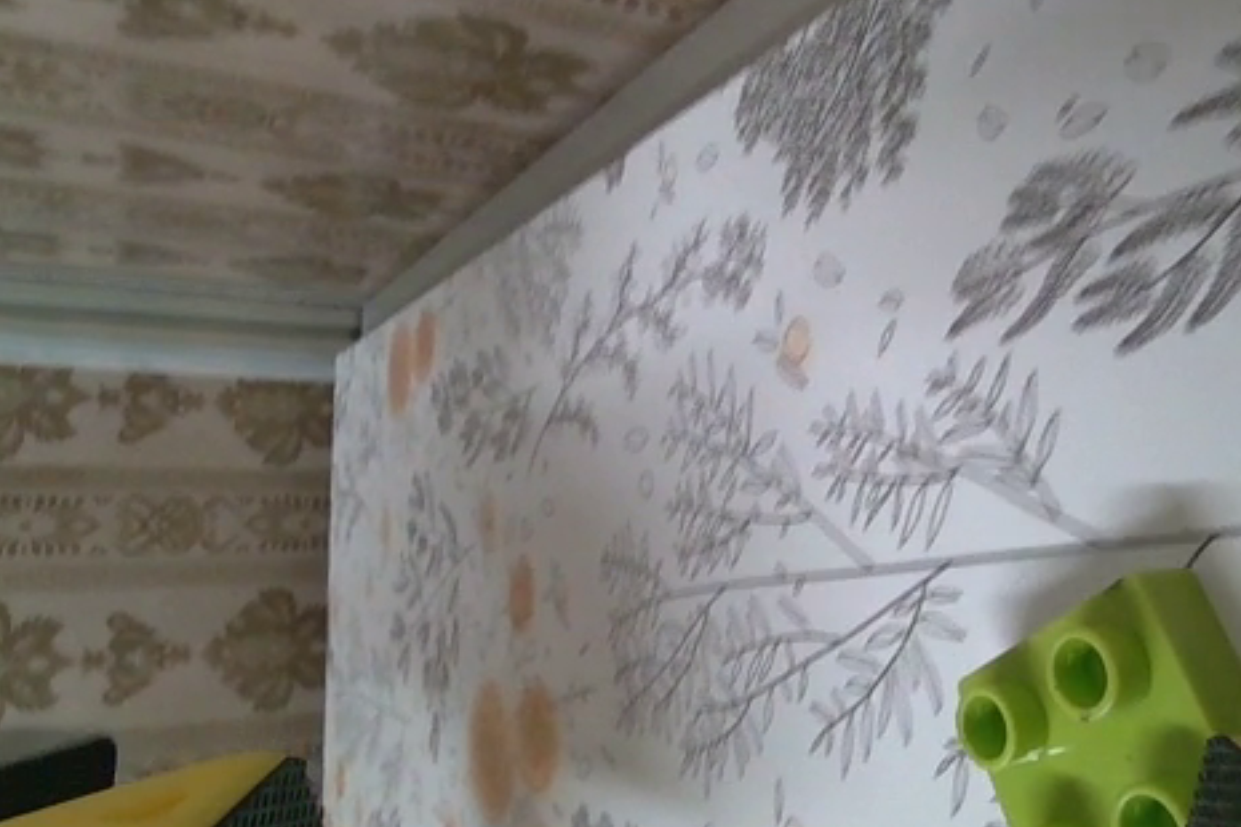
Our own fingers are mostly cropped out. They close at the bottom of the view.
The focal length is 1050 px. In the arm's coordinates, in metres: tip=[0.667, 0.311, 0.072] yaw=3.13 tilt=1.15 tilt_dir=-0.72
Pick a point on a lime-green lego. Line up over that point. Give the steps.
Lime-green lego: at (1119, 806)
Going straight down, the gripper lands at: (1049, 758)
Offset right in the image ≈ 0.009 m
Offset up in the image ≈ -0.004 m
Image right, in the arm's axes = (cos(yaw), sin(yaw)) = (cos(3.13), sin(3.13)) = (-1.000, 0.012)
Image up, in the arm's axes = (-sin(yaw), cos(yaw)) = (-0.012, -1.000)
Move = offset right * image right + offset up * image up = 0.009 * (-1.000, 0.012) + (-0.004) * (-0.012, -1.000) = (-0.009, 0.004) m
Target = tip + move = (0.667, 0.311) + (-0.009, 0.004) = (0.658, 0.315) m
Distance to move = sqrt((-0.009)^2 + 0.004^2) = 0.010 m
Already lined up (within 0.02 m)? 0.010 < 0.02, so yes
